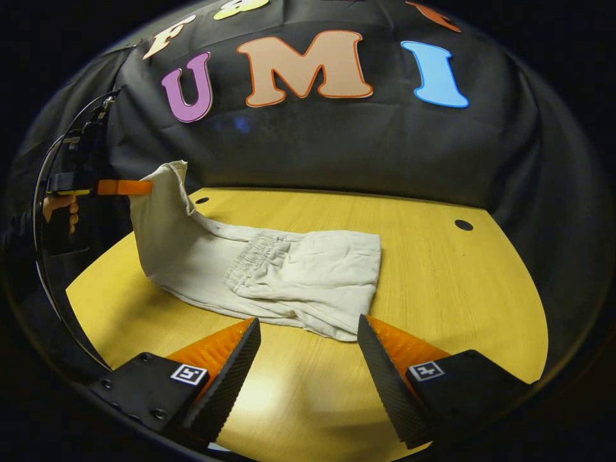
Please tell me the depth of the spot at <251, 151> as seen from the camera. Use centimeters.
approximately 64.7 cm

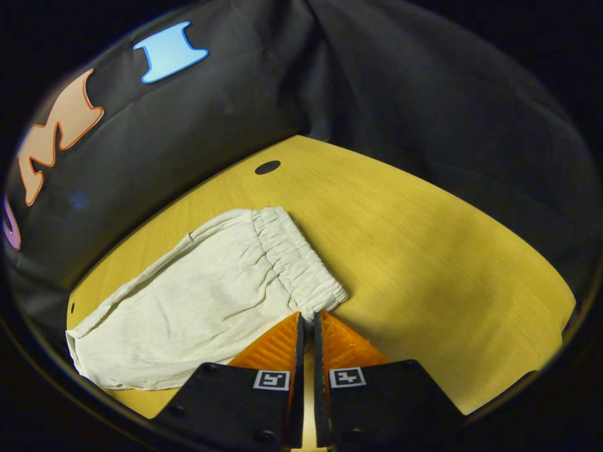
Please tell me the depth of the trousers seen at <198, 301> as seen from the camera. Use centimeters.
approximately 16.7 cm

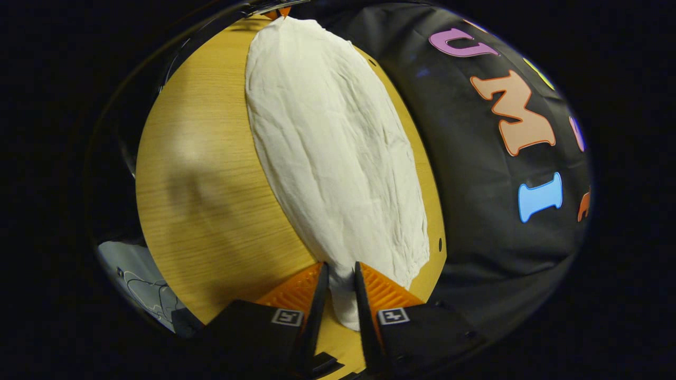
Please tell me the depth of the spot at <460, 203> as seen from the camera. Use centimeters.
approximately 53.6 cm

